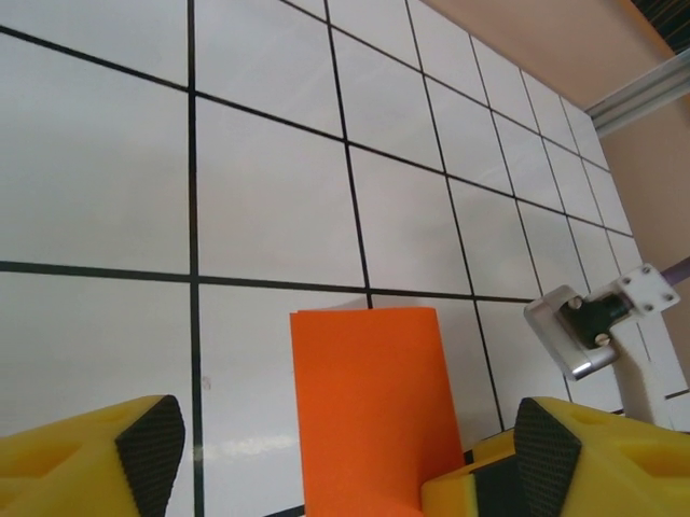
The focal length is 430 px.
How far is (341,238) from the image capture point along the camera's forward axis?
0.805 feet

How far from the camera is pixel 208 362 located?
177 millimetres

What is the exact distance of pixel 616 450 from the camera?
0.068 m

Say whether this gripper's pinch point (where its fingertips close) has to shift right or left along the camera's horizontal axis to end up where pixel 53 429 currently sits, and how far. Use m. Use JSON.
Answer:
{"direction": "left", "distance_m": 0.053}

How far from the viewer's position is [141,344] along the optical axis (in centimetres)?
16.4

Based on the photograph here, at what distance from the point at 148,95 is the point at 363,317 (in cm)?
15.4

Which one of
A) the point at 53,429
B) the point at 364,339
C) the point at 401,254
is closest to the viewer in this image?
the point at 53,429

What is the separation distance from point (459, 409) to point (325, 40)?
0.263 m

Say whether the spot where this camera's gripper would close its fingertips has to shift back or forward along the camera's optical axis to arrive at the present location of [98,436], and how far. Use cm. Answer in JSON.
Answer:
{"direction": "back", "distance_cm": 2.2}

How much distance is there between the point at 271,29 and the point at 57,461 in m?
0.266

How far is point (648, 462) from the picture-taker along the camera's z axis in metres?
0.072

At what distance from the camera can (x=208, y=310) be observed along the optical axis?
18.4 cm

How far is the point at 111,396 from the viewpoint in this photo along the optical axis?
0.152 m

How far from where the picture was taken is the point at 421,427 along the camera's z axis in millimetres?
229

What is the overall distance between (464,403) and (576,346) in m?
0.089

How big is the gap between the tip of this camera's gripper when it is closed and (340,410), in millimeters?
119

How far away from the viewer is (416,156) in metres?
0.319

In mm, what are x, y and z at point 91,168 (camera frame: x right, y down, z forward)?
(-103, -38, 174)

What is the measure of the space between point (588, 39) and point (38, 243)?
0.624 m

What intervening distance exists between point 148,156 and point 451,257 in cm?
20.5

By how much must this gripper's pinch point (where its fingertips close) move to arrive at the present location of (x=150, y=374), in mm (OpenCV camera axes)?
(-75, 9, 69)

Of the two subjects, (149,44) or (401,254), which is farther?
(401,254)

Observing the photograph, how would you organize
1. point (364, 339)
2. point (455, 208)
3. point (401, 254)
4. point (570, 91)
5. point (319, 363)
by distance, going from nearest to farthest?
point (319, 363), point (364, 339), point (401, 254), point (455, 208), point (570, 91)

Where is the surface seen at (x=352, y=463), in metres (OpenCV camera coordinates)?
(0.004, 0.096, 0.201)

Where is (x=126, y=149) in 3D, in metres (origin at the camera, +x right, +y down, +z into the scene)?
(-0.095, -0.049, 0.186)

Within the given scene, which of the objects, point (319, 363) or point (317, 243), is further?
point (317, 243)

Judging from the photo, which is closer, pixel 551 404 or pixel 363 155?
pixel 551 404
